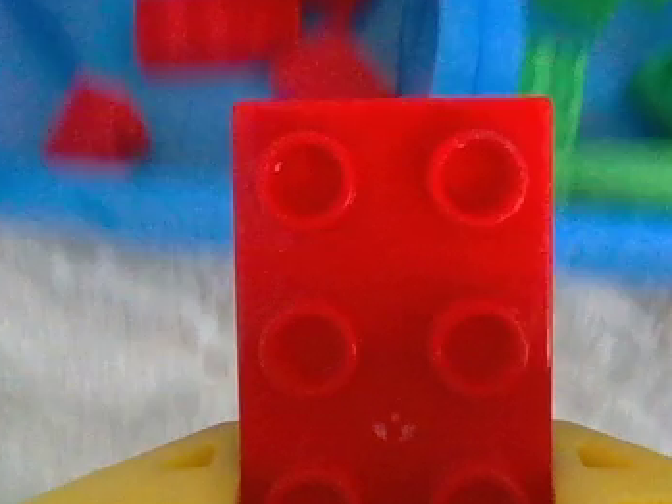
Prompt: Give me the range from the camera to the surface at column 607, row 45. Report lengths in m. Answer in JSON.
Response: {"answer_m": 0.311}

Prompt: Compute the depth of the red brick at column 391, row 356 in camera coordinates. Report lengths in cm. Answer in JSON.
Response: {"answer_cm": 7.0}

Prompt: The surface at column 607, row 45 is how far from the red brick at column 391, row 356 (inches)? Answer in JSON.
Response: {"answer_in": 11.1}

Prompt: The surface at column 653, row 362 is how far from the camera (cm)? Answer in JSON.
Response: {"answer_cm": 28.3}

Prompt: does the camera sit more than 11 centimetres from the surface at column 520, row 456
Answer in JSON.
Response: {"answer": false}

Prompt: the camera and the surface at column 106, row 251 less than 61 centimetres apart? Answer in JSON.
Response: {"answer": true}

